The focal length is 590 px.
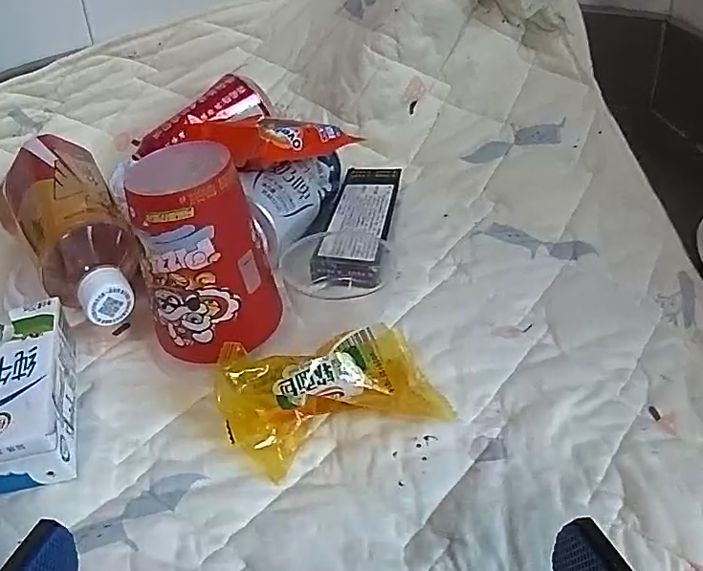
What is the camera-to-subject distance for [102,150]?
0.523m

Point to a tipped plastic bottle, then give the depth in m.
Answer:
[66,221], 0.314 m

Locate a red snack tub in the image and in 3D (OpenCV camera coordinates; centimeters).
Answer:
(205, 249), at (-7.0, -1.8, 27.8)

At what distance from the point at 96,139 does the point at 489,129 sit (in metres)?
0.366

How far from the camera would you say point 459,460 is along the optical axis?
27.4cm

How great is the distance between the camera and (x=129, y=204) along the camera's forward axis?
10.63 inches

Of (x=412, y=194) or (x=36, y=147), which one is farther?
(x=412, y=194)

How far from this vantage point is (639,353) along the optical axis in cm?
32.2

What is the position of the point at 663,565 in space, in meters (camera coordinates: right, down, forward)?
(0.146, 0.122, 0.220)

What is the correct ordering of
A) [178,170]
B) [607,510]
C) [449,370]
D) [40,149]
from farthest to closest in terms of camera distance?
[40,149] > [449,370] > [178,170] > [607,510]

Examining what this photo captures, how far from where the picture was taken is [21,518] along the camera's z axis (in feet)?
0.822

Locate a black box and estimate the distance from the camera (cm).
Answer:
(359, 216), 40.4 cm

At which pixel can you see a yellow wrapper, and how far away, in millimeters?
[325, 392], 249 millimeters

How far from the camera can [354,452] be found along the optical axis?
0.280 m

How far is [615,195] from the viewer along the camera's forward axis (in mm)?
416

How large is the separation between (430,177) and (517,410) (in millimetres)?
233

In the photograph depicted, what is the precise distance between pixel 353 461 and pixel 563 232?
0.236 metres

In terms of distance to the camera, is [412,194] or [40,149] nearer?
[40,149]

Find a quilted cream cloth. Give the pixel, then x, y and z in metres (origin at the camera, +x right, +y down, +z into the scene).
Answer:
(502, 378), at (0.083, 0.049, 0.313)

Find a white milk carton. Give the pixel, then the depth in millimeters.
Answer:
(15, 403), 255 millimeters

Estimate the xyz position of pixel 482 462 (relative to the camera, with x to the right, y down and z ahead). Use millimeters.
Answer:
(65, 84, 272)

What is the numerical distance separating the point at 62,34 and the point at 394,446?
19.79 inches

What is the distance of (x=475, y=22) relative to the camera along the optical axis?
466 millimetres
